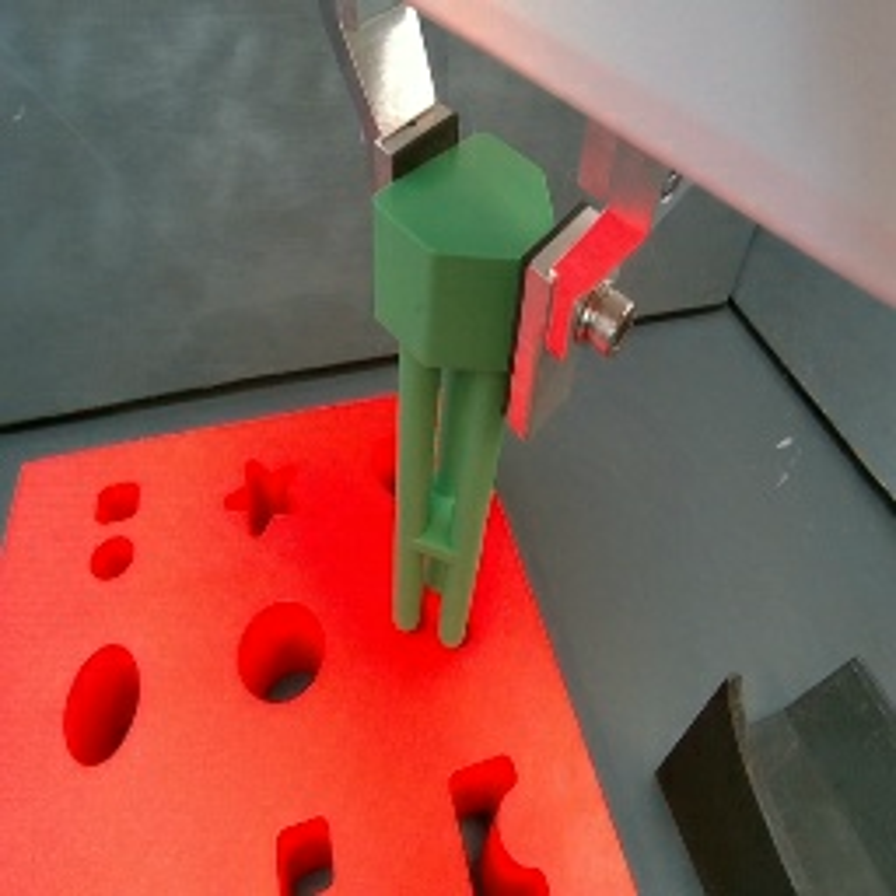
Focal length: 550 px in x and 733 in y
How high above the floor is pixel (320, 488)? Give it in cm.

5.0 centimetres.

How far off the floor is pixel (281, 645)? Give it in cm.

2.8 centimetres.

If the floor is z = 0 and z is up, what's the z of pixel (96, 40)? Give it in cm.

13.4 centimetres.

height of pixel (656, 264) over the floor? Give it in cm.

3.6 centimetres.

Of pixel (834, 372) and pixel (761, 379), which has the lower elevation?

Pixel (761, 379).

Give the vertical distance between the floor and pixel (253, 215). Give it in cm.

7.0 centimetres.

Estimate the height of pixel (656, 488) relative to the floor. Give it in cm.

0.0 centimetres.

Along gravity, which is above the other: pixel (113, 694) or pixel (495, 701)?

Pixel (495, 701).

